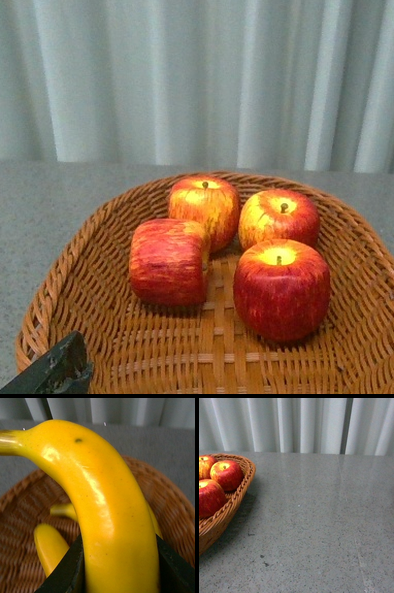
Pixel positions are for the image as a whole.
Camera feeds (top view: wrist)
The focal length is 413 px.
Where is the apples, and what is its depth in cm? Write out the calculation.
Pixel: (281, 288)
Edge pixels: (281, 239), (281, 342)
Size in the image = 342 - 239 = 103 px
Actual size ~ 7.1 cm
Depth = focal length * actual size / size in the image = 413 * 7.1 / 103 = 28.5 cm
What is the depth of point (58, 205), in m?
0.526
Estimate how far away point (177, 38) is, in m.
0.589
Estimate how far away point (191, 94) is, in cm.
64.0
